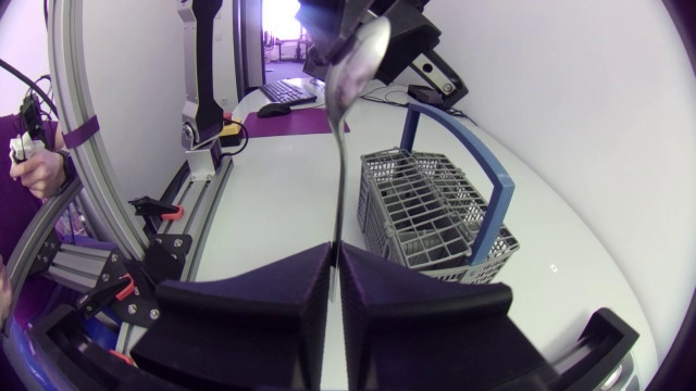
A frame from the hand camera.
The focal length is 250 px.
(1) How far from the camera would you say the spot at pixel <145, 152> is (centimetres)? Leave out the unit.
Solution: 138.6
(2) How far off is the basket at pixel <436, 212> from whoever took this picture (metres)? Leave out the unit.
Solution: 0.261
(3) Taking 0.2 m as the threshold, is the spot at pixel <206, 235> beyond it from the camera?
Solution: yes
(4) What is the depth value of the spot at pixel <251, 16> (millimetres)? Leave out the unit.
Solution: 3423
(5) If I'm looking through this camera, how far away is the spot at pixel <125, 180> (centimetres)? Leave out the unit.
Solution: 116.4
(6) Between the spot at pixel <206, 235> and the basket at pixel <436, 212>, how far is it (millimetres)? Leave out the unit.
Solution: 356
